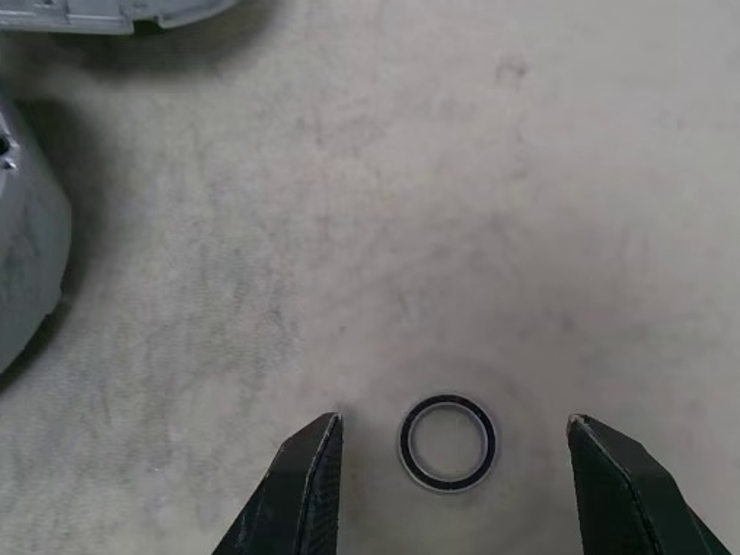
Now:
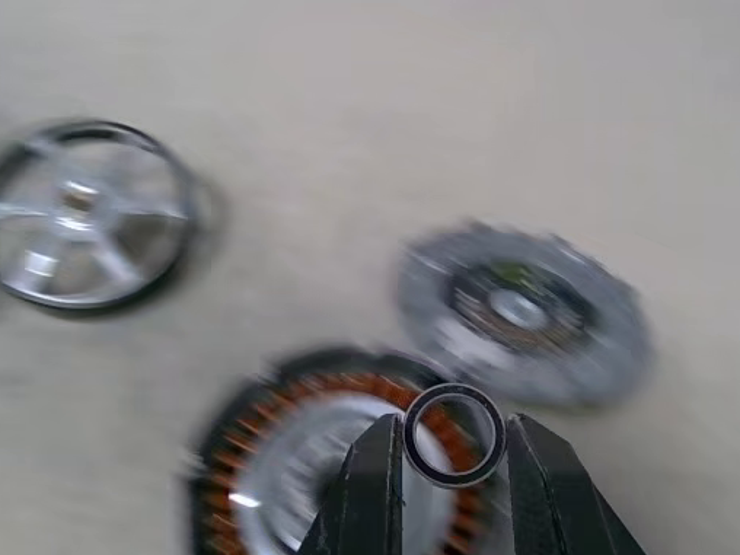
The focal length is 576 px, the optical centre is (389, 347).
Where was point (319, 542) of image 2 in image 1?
on the gripper
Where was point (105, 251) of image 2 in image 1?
out of view
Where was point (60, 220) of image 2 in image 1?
out of view
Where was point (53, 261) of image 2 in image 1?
out of view
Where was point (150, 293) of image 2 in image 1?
out of view
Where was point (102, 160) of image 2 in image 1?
out of view
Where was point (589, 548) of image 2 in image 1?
on the gripper
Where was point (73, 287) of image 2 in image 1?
out of view
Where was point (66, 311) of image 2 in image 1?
out of view
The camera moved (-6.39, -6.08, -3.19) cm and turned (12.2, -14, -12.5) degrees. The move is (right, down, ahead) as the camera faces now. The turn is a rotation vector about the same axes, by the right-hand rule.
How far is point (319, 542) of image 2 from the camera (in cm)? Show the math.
Same point in image 1: it moves with the camera, so can't triangulate
Estimated depth ≈ 7.2 cm
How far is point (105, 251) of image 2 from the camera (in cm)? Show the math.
Same point in image 1: out of view, so can't triangulate
Estimated depth ≈ 21.1 cm
